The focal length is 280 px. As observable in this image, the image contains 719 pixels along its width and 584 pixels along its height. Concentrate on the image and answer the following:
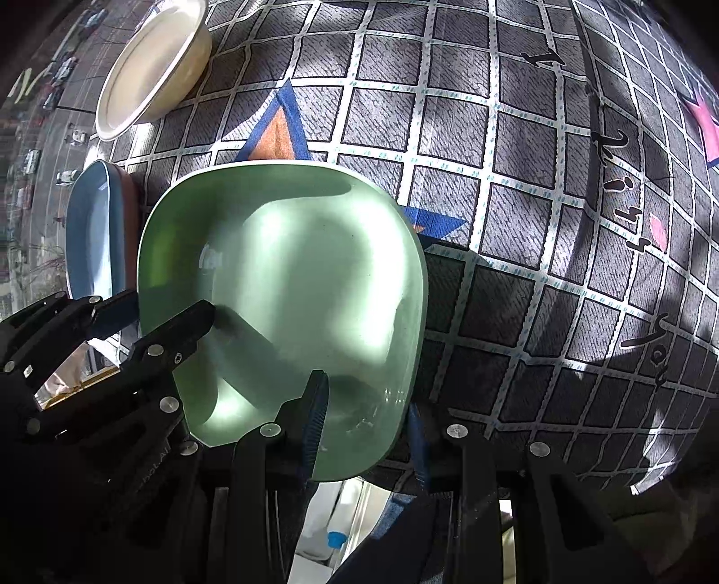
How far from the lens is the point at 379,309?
0.406 ft

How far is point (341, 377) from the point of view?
135 millimetres

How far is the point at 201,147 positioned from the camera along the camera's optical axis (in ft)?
0.536

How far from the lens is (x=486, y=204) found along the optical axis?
13.6cm

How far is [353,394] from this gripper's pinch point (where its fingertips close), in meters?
0.010

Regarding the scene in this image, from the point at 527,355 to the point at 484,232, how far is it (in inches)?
3.13

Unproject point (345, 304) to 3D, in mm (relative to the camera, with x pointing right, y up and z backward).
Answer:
(-7, 1, -129)

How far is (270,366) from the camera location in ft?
0.466

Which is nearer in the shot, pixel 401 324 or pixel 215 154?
pixel 401 324

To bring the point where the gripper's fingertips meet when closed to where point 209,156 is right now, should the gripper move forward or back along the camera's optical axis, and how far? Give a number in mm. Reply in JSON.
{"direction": "forward", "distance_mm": 34}

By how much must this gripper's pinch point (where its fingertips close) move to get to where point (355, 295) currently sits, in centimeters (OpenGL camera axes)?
(-0.3, 4.1, 0.3)

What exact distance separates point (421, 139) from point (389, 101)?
3.2cm

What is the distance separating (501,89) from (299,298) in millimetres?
175

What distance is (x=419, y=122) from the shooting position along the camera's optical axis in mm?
133

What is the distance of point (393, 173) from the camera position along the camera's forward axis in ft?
0.473

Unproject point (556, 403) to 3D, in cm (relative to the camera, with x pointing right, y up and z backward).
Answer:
(13.6, -6.7, -14.8)

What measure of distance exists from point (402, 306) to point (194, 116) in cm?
22.6

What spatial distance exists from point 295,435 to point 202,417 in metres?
0.097

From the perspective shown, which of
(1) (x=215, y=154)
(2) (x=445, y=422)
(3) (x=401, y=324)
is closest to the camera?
(2) (x=445, y=422)

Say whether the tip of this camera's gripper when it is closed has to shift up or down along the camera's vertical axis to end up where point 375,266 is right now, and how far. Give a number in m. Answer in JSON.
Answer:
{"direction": "up", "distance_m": 0.054}

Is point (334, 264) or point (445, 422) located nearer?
point (445, 422)

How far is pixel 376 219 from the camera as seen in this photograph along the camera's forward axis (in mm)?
111

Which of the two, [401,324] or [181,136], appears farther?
[181,136]

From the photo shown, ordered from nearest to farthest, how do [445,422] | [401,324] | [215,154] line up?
[445,422] → [401,324] → [215,154]

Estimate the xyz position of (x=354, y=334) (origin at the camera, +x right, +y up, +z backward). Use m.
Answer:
(-0.003, -0.013, -0.130)

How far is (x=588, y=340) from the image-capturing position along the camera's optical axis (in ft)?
0.444

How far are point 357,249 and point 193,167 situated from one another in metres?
0.159
